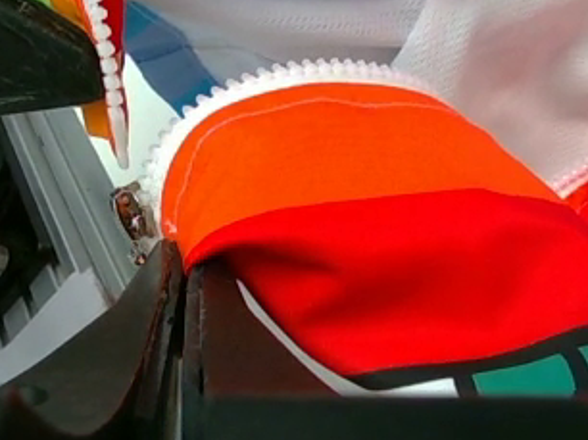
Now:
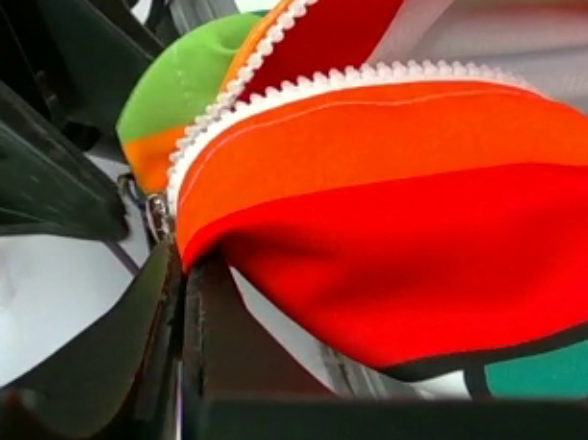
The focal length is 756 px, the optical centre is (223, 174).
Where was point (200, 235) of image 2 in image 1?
moved
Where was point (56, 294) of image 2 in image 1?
out of view
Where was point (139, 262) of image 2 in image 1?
out of view
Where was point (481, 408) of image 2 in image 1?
on the gripper
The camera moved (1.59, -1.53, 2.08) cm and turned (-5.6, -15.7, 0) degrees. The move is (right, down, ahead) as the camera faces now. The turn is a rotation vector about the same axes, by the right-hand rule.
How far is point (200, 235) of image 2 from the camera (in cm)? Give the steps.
Match in image 1: it moved, so can't triangulate
Estimated depth ~ 13.0 cm
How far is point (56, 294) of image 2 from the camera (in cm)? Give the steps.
Match in image 1: out of view, so can't triangulate
Estimated depth ~ 66.0 cm
